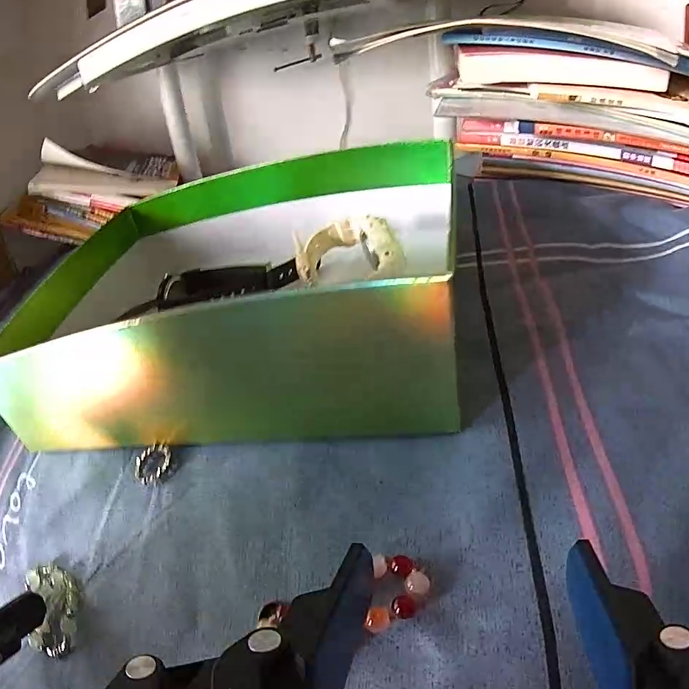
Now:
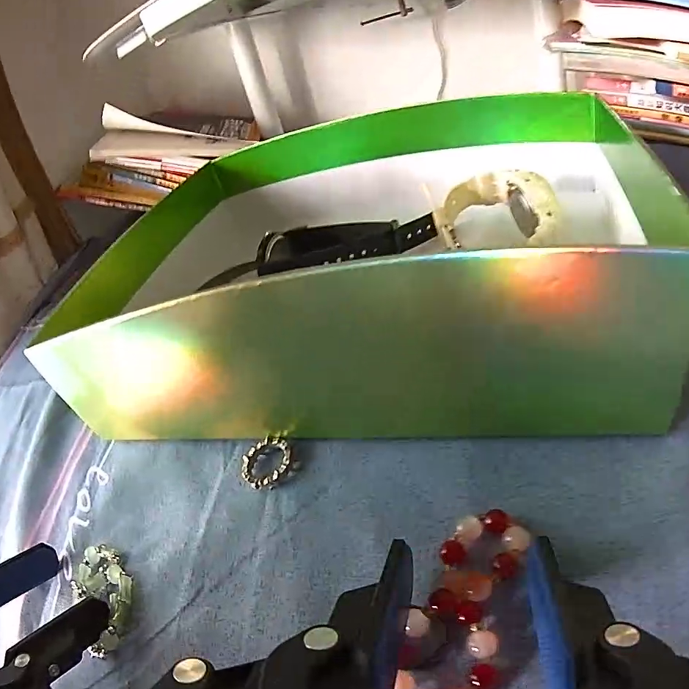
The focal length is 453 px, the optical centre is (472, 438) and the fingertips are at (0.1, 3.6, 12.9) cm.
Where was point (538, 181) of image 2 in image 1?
[380, 226]
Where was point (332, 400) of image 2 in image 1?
[209, 412]
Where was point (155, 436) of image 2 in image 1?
[74, 446]
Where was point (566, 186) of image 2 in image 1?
[419, 224]
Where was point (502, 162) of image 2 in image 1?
[365, 206]
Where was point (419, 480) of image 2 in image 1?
[269, 477]
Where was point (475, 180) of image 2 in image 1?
[334, 226]
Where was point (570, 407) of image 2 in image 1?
[390, 412]
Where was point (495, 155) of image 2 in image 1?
[362, 199]
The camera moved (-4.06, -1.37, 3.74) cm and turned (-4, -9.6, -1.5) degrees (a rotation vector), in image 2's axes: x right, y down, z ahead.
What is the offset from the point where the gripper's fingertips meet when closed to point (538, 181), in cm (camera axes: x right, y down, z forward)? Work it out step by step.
In image 1: (380, 226)
Lens distortion: too large to triangulate
Depth ≈ 18.9 cm
Right of the camera ≈ 3.1 cm
Down from the camera ≈ -12.2 cm
From the fingertips = (right, down, depth) − fingertips = (3.1, -12.2, 18.9) − (0.1, 3.6, 12.9) = (3.0, -15.8, 6.0) cm
If I closed now, would that point be between the fingertips? no
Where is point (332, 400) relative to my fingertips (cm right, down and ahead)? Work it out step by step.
In image 1: (209, 412)
Lens distortion: too large to triangulate
Depth ≈ 14.4 cm
Right of the camera ≈ -4.6 cm
Down from the camera ≈ -1.3 cm
From the fingertips = (right, down, depth) − fingertips = (-4.6, -1.3, 14.4) − (0.1, 3.6, 12.9) = (-4.7, -4.9, 1.5) cm
If I closed now, would that point be between the fingertips? no
